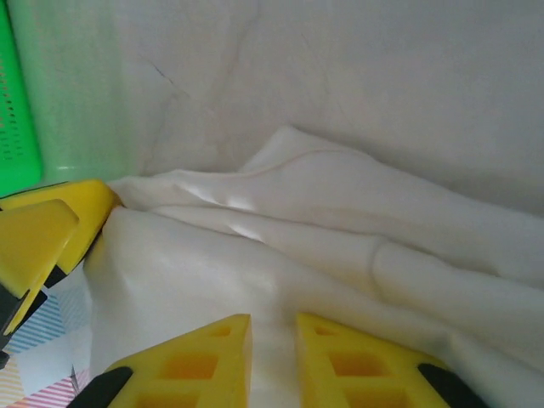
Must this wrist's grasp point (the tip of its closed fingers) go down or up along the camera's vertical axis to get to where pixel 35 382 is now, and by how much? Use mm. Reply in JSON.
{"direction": "down", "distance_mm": 299}

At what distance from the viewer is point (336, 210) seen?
9.1cm

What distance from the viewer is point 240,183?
0.12m

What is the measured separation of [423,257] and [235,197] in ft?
0.21

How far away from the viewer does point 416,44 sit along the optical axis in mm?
69

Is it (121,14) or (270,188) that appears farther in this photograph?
(121,14)

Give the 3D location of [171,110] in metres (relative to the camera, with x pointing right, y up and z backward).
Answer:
(-0.044, 0.043, -0.150)

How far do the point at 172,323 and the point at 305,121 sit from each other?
0.356 feet

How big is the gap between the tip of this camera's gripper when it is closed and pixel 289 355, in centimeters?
1.4

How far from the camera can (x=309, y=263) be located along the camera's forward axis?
0.09 m

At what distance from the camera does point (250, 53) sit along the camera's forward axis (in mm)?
106

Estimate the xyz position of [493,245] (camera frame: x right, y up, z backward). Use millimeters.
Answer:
(45, -8, -66)

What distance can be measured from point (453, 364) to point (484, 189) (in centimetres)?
3.5

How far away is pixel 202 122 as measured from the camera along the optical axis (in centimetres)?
13.4

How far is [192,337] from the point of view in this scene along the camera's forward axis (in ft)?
0.25

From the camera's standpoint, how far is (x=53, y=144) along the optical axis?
345mm

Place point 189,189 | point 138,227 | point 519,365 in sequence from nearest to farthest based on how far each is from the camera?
point 519,365
point 189,189
point 138,227

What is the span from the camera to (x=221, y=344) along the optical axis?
0.238ft

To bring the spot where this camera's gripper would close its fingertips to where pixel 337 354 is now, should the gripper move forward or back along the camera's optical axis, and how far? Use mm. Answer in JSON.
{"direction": "back", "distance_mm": 23}

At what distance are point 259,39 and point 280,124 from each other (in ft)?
0.09

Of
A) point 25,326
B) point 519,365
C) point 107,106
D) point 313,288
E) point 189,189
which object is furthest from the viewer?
point 25,326

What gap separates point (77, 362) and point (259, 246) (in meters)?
0.62

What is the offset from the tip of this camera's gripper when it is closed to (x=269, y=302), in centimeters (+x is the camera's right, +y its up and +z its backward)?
(-0.1, 0.5, -1.0)

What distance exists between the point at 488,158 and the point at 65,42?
0.29 meters

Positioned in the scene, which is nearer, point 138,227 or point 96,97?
point 138,227

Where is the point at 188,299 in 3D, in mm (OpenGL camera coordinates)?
(-33, -39, -137)

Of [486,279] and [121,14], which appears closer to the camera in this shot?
[486,279]
